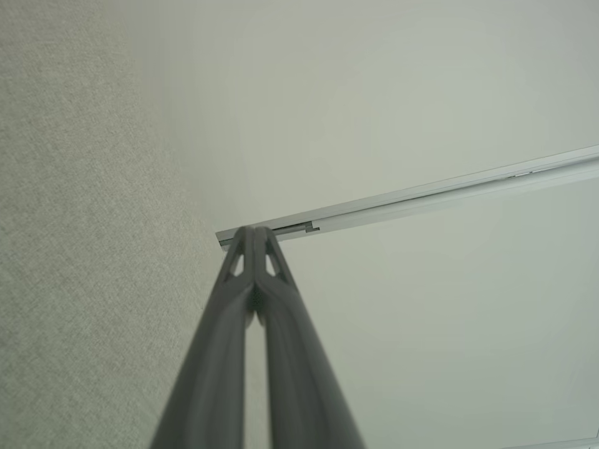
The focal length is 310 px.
The range from the camera to the spot at pixel 175,274 is 29.0 cm.
The straight-line distance between the spot at pixel 440,242 and the spot at pixel 405,304 is 20.3 cm.
Compared with the spot at pixel 92,200, the spot at pixel 256,15 is farther from the lens by 36.0 cm.
Between the spot at pixel 405,304 and the spot at pixel 397,98, the object deeper in the scene is the spot at pixel 405,304.
